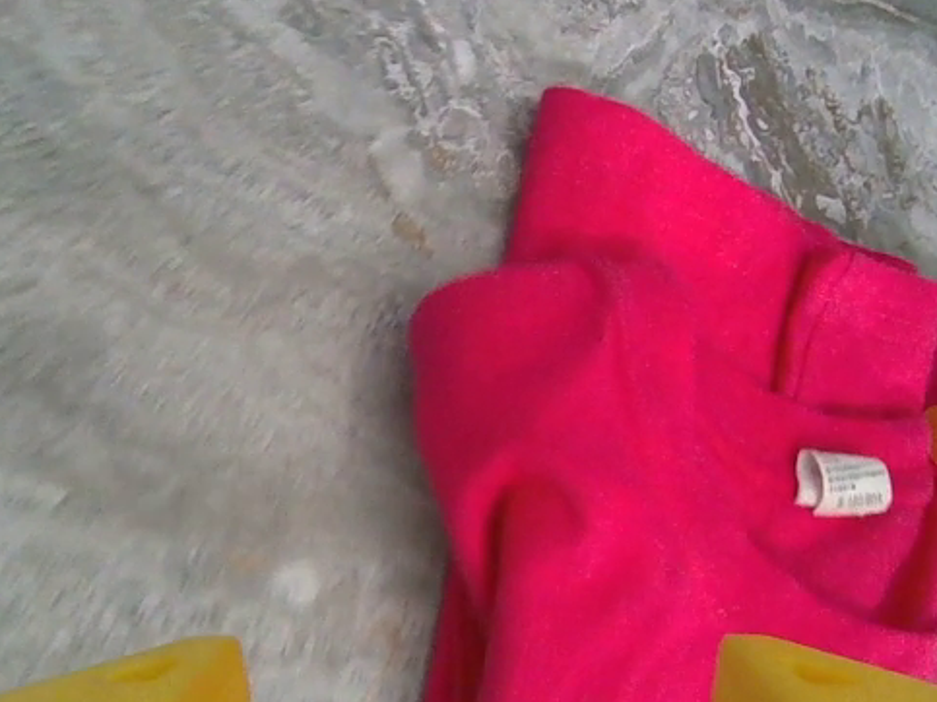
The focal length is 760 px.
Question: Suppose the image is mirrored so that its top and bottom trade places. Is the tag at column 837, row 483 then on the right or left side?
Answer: right

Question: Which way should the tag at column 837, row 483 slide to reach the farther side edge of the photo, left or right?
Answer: left

